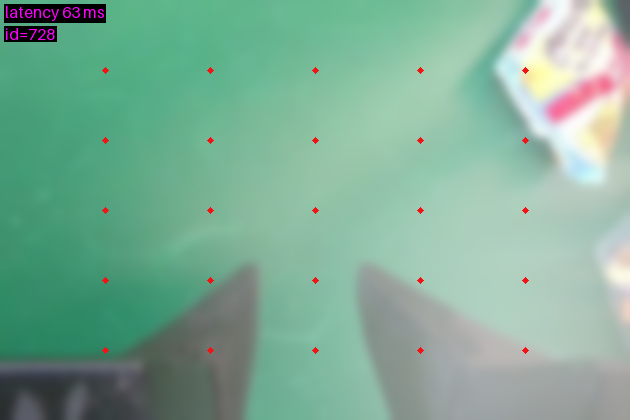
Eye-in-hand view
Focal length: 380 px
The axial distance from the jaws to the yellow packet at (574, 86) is 17.4 cm.
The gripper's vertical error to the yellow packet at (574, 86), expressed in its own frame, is 5.0 cm up.
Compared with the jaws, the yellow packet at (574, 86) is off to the right.
